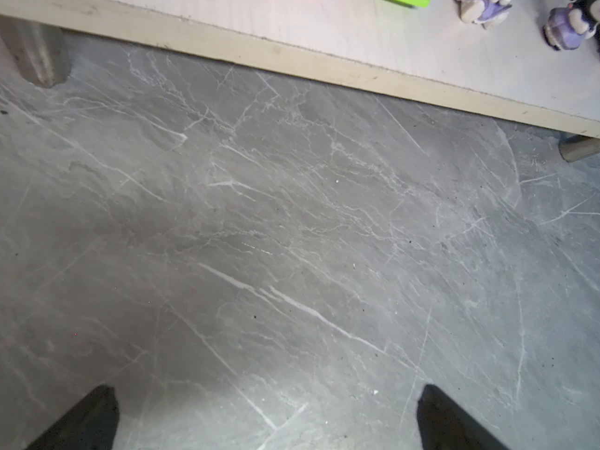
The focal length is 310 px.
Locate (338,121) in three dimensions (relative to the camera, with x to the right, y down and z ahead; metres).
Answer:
(0.026, -0.068, 0.224)

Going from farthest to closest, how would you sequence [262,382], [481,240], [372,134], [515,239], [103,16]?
1. [515,239]
2. [481,240]
3. [372,134]
4. [262,382]
5. [103,16]

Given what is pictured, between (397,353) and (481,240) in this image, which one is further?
(481,240)

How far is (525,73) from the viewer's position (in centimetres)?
21.6

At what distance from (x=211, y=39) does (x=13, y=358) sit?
144 mm

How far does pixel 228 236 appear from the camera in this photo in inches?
6.63

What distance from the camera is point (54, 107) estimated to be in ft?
0.460

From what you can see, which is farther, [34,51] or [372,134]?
[372,134]

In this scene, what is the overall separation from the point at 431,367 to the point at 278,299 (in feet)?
0.381

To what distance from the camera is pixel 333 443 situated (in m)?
0.172

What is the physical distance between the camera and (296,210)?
192 millimetres

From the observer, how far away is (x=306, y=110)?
0.212m

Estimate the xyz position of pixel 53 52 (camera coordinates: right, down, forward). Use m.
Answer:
(-0.108, -0.071, 0.126)

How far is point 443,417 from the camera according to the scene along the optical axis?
90mm

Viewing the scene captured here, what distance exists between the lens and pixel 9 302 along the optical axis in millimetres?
118

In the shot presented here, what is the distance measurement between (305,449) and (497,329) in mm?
173

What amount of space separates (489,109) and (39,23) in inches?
9.21

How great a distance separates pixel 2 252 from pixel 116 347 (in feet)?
0.200

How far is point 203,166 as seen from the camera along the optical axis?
0.170 m

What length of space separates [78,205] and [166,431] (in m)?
0.105

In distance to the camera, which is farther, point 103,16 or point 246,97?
point 246,97

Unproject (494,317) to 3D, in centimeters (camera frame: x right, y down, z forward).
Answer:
(14.6, 6.5, 25.4)

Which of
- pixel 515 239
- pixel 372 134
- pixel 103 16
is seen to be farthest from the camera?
pixel 515 239
